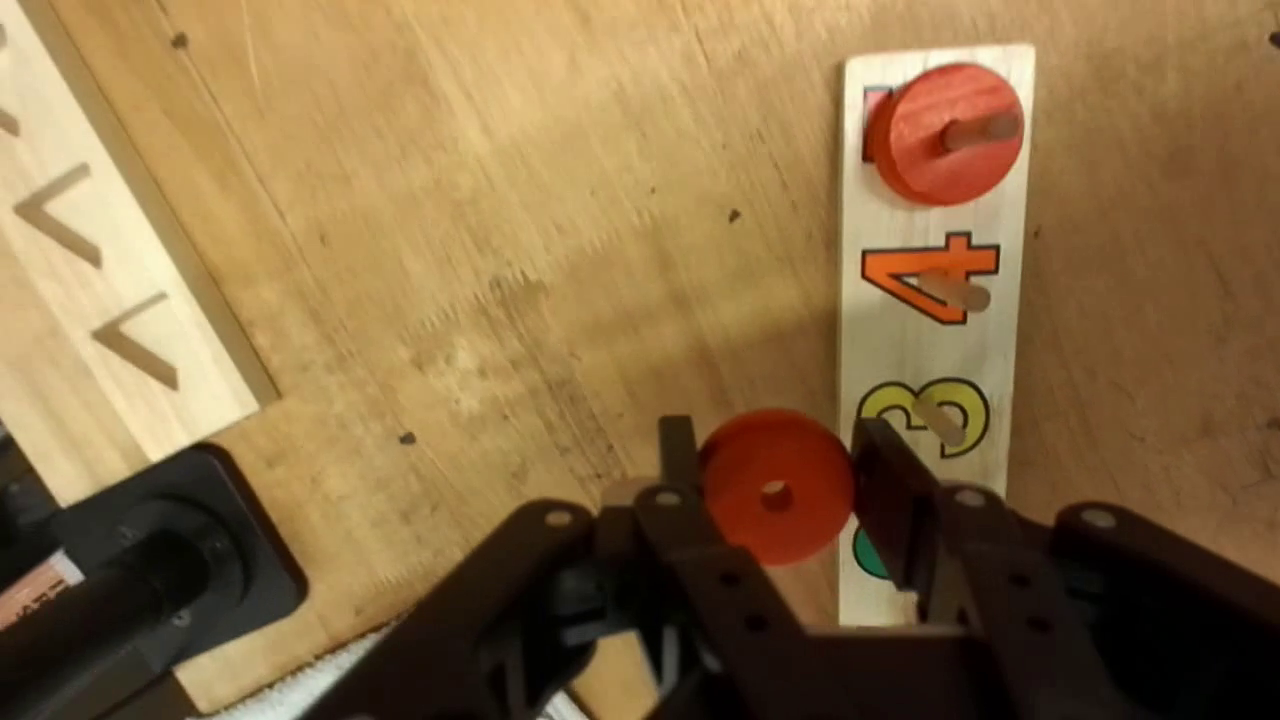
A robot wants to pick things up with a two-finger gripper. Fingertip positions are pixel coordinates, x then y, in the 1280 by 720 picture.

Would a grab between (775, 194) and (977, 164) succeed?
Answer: No

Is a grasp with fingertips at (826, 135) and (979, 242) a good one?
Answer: No

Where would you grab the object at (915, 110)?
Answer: [[922, 32], [959, 240]]

